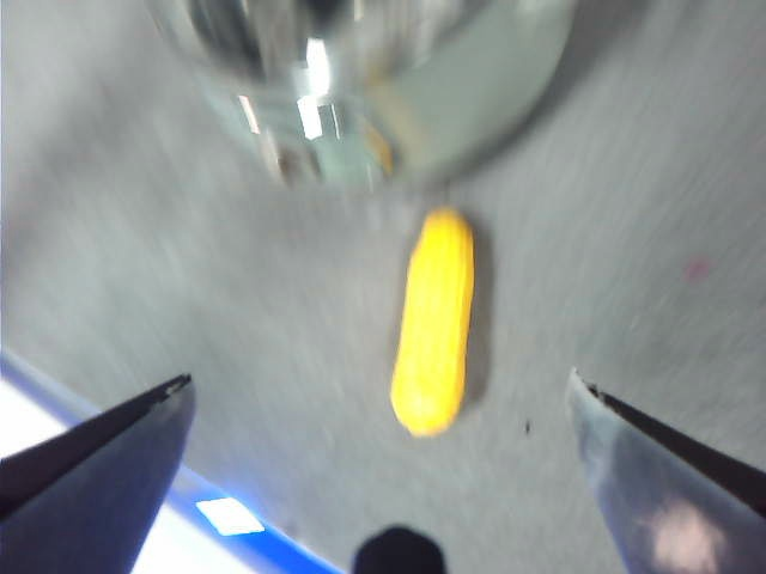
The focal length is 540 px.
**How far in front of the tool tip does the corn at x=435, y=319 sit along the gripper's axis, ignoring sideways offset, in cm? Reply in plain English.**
Along the tool axis, the corn at x=435, y=319 sits beyond the tool tip by 17.8 centimeters.

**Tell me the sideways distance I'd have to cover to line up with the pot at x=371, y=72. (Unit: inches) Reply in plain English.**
The lateral shift required before the jaws line up with the pot at x=371, y=72 is 0.4 inches to the left.

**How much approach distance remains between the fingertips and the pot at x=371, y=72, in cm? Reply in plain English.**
The pot at x=371, y=72 lies ahead of the gripper tips, along the gripper axis, by 16.5 centimeters.

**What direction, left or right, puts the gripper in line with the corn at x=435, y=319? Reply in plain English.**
From the hand's current position, the corn at x=435, y=319 is to the right.

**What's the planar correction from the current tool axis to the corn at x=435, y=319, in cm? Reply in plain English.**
To center the corn at x=435, y=319 on the tool axis, the gripper moves 2.4 centimeters to the right and 5.9 centimeters down.

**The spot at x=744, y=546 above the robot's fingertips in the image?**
No.

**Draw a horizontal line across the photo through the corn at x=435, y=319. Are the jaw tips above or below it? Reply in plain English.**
The jaw tips appear below the corn at x=435, y=319 in the photo.

